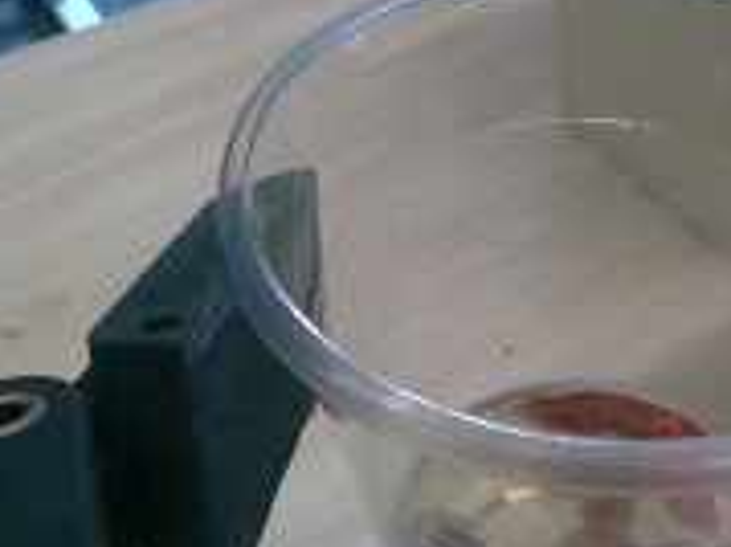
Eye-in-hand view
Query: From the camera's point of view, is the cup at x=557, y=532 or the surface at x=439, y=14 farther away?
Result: the surface at x=439, y=14
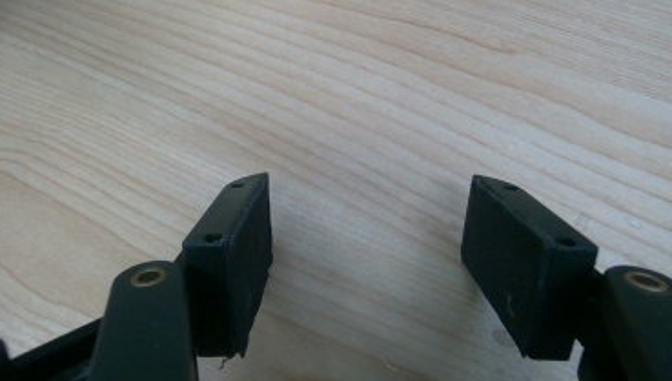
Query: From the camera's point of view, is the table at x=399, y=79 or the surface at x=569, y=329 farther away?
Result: the table at x=399, y=79
